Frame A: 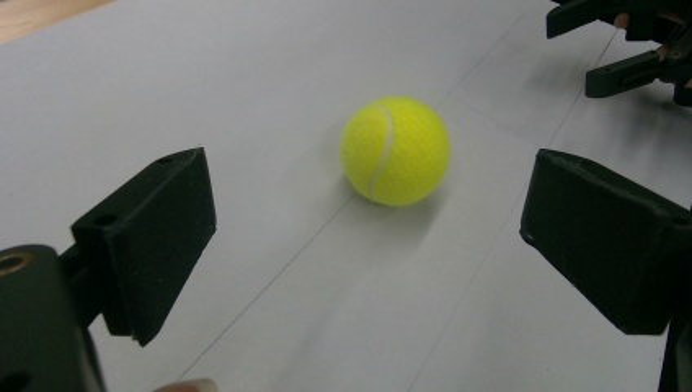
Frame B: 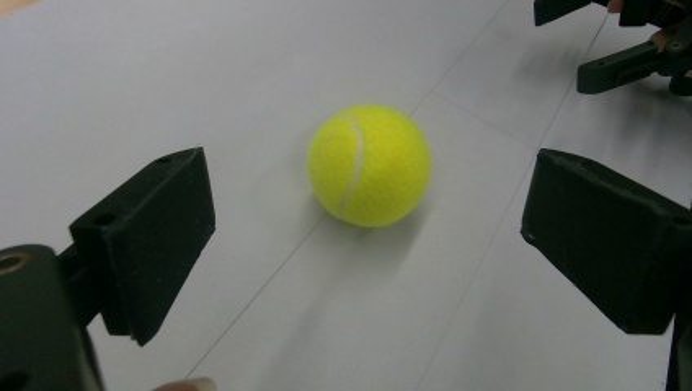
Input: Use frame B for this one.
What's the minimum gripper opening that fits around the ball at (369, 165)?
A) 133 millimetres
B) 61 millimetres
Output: B
